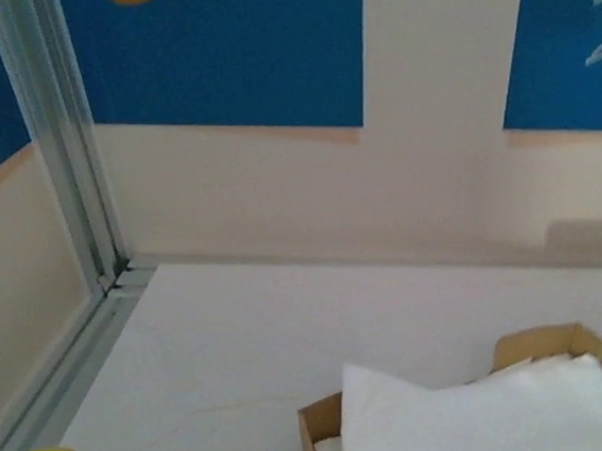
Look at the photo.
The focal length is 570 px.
Query: Which is farther away in this picture, the point at column 595, row 72 or the point at column 185, row 122? Answer in a sentence.
Result: Between the point at column 595, row 72 and the point at column 185, row 122, the object deeper in the scene is the point at column 185, row 122.
Query: How far does the point at column 47, row 336 lie from the point of view of this shot? Answer in a sentence.
Result: The point at column 47, row 336 is at a depth of 53.8 cm.
Query: Which one is more distant from the lens: the point at column 397, row 411 or the point at column 596, row 25? Answer in a sentence.
Result: Ranking the point at column 397, row 411 and the point at column 596, row 25 by depth, the farther comes out as the point at column 596, row 25.
